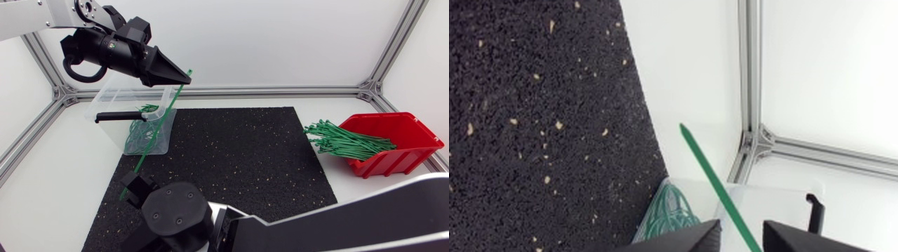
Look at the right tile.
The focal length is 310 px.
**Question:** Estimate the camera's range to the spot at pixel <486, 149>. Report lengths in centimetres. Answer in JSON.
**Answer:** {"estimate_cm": 14.7}

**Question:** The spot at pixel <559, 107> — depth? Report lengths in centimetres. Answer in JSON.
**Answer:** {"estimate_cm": 19.6}

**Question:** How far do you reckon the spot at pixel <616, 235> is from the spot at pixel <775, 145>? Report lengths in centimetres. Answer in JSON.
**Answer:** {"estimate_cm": 59.2}

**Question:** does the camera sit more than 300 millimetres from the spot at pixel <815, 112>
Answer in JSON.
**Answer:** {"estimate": true}

